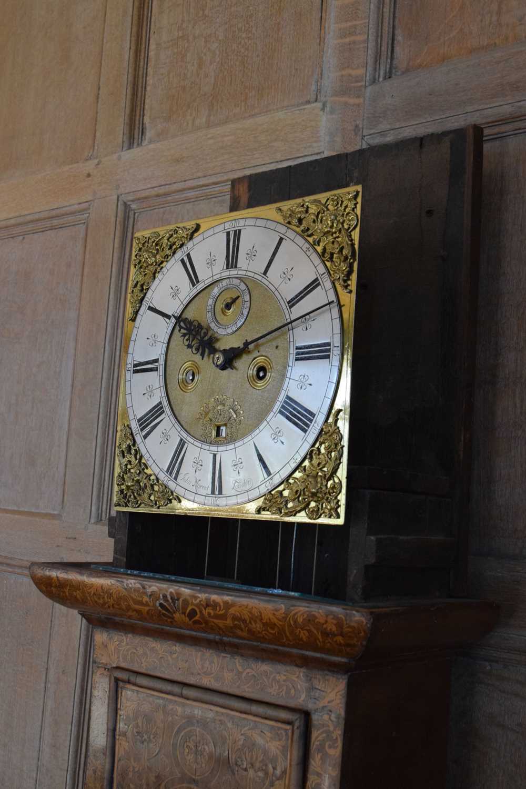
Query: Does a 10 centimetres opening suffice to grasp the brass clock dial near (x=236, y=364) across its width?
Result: no
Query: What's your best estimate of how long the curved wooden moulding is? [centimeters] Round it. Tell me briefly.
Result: Looks like 38 centimetres.
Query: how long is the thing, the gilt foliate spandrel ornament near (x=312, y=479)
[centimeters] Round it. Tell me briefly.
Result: Roughly 10 centimetres at its longest.
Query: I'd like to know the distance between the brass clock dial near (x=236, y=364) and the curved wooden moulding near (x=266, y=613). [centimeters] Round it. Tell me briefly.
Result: ~24 centimetres
